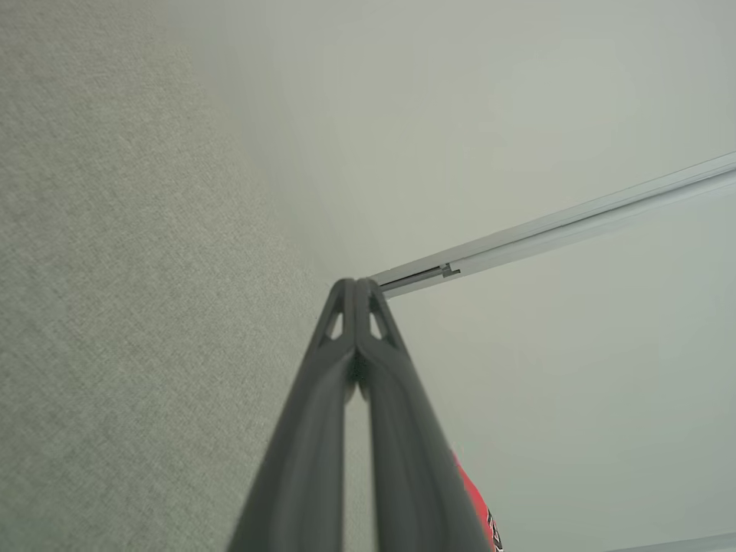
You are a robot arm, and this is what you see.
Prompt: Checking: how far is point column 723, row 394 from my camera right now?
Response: 74.5 centimeters.

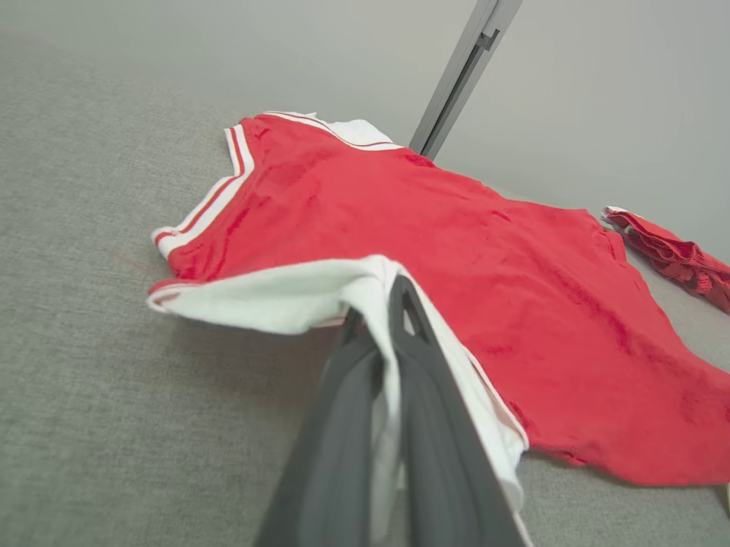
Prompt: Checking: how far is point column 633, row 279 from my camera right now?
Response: 37.4 centimeters.

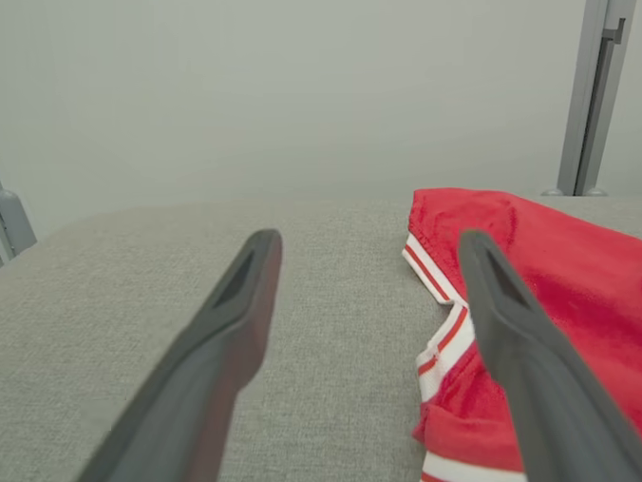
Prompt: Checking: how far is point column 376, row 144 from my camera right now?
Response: 74.7 centimeters.

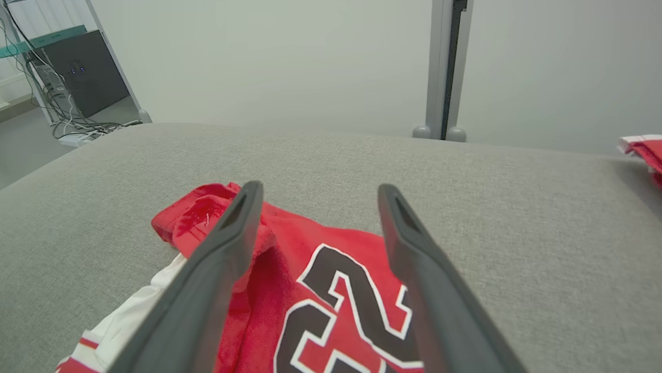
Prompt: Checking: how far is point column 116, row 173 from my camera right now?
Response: 39.3 centimeters.

